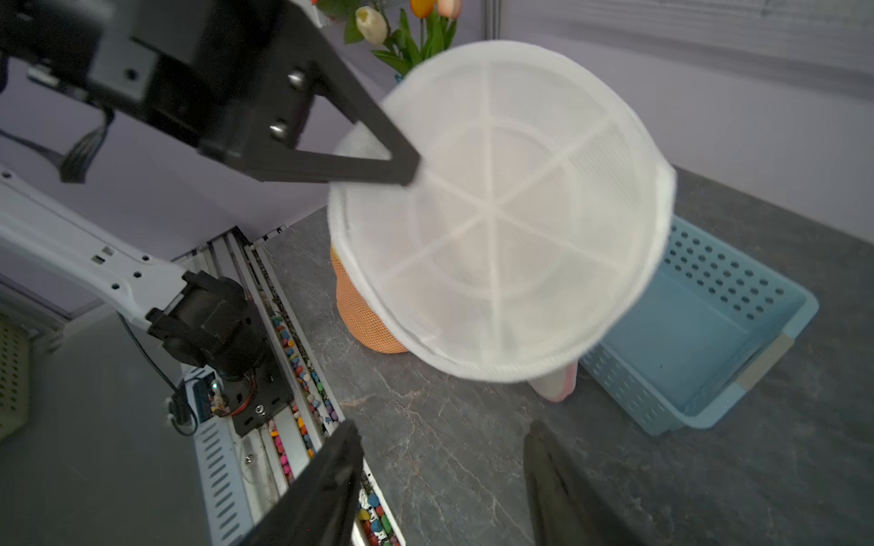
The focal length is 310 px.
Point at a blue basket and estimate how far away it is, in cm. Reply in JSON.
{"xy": [717, 317], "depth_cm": 38.4}
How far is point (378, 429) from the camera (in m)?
0.37
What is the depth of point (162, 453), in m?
0.38
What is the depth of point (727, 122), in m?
0.49
